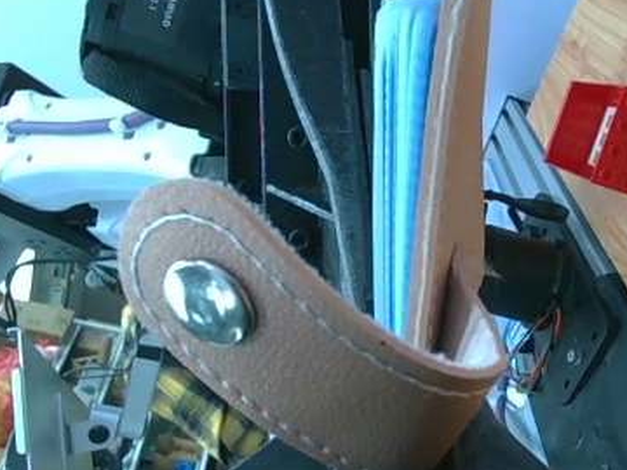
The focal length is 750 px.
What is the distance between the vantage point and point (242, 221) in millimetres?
76

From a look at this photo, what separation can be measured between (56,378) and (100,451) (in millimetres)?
131

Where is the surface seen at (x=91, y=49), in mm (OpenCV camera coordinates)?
(-80, -68, 299)

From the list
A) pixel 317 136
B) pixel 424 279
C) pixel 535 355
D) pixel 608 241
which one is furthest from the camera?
pixel 535 355

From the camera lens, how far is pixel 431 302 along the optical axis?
0.104m

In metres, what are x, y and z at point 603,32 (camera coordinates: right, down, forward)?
(0.236, -0.166, 0.586)

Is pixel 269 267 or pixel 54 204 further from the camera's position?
pixel 54 204

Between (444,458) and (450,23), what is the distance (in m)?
0.060

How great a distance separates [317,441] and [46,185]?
42.7 centimetres

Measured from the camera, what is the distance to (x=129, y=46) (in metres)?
0.293

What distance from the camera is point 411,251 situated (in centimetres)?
10.6

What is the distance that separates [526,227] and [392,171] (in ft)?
1.665

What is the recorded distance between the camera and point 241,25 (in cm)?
22.5

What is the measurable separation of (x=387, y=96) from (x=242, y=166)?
5.38 inches

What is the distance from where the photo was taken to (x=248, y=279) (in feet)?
0.252

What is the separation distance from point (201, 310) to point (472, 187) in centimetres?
5.0

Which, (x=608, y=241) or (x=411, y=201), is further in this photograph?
(x=608, y=241)

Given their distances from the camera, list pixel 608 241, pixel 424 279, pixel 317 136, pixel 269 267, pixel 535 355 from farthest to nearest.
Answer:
pixel 535 355 → pixel 608 241 → pixel 317 136 → pixel 424 279 → pixel 269 267

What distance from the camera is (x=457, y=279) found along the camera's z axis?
106 millimetres

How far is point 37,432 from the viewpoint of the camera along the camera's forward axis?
78.9 cm

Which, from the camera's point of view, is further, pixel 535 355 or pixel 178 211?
pixel 535 355

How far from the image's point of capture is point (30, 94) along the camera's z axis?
490mm

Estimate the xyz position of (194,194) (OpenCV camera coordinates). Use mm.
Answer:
(-11, -4, 77)
